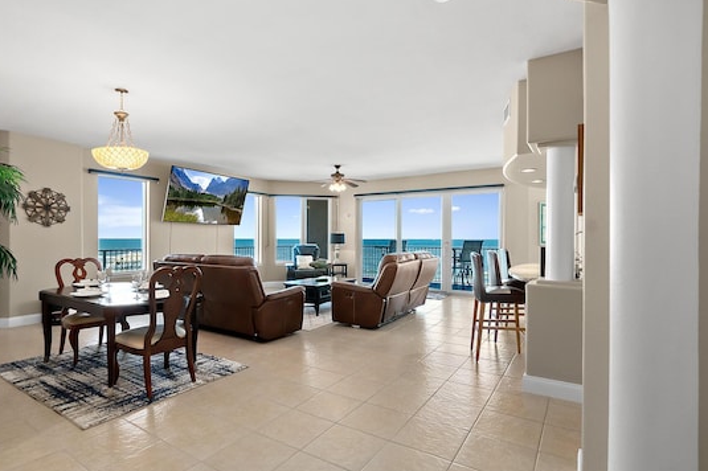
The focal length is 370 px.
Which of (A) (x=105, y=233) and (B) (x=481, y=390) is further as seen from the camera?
(A) (x=105, y=233)

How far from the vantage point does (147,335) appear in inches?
104

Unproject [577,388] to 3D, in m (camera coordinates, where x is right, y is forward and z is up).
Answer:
(1.64, 2.73, -1.12)

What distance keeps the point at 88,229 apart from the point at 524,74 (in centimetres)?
624

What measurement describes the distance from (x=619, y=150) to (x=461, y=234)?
7017mm

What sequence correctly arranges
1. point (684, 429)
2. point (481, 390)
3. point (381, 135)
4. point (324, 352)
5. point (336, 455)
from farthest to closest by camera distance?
1. point (381, 135)
2. point (324, 352)
3. point (481, 390)
4. point (336, 455)
5. point (684, 429)

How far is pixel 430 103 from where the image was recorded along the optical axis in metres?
3.92

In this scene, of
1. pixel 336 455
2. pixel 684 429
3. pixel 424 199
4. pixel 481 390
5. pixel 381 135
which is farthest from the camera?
pixel 424 199

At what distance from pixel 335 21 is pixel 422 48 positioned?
0.72m

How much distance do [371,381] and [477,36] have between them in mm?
2713

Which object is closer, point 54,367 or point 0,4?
point 0,4

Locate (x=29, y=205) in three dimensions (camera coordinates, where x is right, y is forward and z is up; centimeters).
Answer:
(-443, 486, 41)

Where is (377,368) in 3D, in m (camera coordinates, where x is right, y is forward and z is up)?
(0.21, 3.32, -1.21)

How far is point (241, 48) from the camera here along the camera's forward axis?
2700 mm

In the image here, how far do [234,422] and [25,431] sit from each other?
123 cm

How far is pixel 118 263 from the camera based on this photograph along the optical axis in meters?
6.85

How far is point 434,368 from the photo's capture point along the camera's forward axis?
3.35m

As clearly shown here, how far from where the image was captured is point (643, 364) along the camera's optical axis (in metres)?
1.00

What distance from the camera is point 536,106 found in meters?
2.93

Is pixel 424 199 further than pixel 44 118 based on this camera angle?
Yes

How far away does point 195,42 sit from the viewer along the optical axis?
261 cm

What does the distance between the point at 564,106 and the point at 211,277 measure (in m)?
3.71

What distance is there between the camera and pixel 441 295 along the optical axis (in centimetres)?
776
